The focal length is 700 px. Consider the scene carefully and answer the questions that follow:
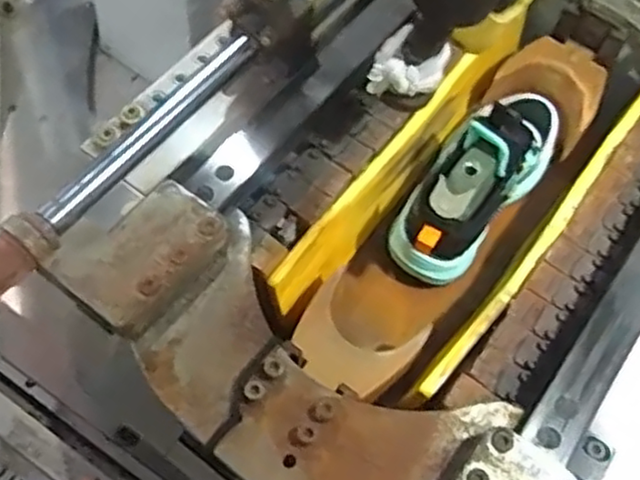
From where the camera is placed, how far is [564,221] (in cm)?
59.1

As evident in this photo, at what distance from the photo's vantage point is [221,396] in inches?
18.00

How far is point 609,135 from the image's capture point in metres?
0.645

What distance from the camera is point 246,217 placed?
531 millimetres

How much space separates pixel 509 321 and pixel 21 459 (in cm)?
43.9

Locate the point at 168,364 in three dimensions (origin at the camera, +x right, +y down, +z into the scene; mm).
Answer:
(-103, 84, 465)

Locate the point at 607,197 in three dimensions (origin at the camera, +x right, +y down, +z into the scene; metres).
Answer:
(0.243, -0.035, 0.603)

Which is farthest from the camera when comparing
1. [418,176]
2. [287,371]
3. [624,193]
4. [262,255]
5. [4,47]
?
[4,47]

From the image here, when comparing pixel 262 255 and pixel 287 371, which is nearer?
pixel 287 371

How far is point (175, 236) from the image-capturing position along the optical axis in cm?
49.1

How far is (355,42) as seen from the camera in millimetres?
610

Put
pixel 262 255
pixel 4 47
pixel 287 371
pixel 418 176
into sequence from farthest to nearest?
pixel 4 47
pixel 418 176
pixel 262 255
pixel 287 371

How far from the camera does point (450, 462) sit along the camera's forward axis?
453mm

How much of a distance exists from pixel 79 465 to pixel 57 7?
2.225ft

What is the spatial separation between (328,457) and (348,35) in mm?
361

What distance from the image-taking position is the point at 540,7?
0.721 meters

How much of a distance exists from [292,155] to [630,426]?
333 millimetres

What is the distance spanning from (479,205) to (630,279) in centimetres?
13.3

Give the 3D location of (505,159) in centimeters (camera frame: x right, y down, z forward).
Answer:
(15.4, -6.6, 58.8)

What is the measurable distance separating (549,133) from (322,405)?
384 mm

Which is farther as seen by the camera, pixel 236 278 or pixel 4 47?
pixel 4 47

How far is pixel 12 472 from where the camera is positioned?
0.602m

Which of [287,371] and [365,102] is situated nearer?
[287,371]
